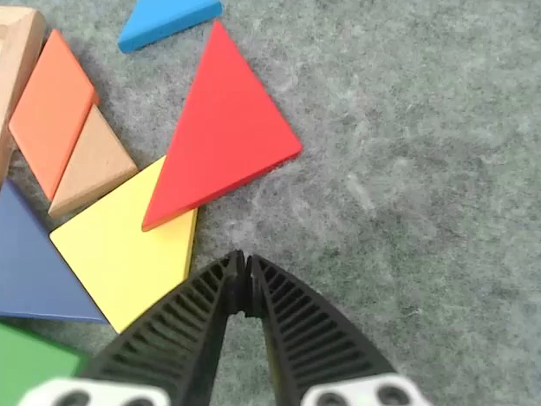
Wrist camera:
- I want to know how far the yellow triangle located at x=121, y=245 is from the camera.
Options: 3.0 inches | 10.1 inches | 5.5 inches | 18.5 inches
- 5.5 inches
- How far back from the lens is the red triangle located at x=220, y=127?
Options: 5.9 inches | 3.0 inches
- 5.9 inches
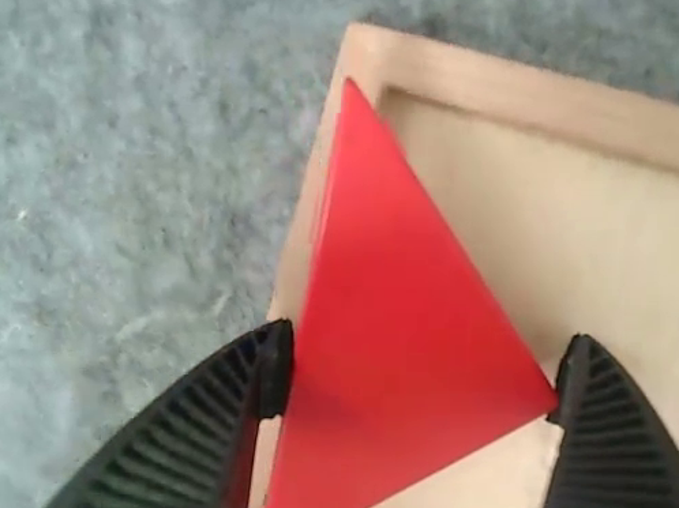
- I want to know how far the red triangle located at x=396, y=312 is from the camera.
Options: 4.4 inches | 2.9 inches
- 4.4 inches
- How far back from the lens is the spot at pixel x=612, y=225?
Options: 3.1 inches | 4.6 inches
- 4.6 inches
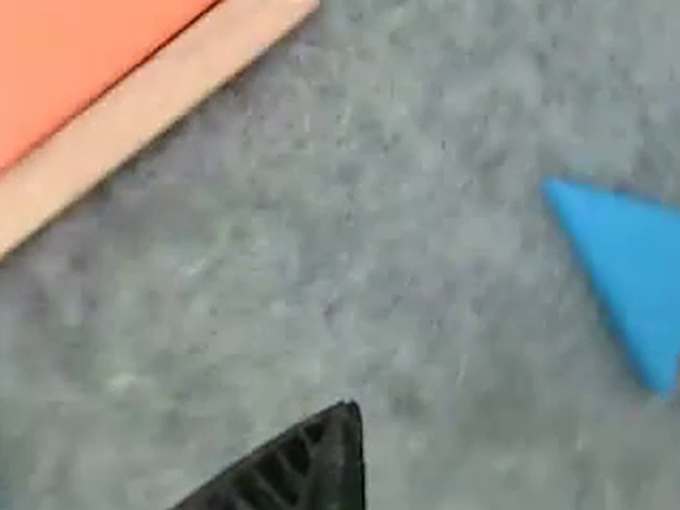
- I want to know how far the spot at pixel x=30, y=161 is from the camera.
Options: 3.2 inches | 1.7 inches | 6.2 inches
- 6.2 inches
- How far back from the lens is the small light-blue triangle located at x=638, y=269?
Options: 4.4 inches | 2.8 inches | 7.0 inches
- 7.0 inches
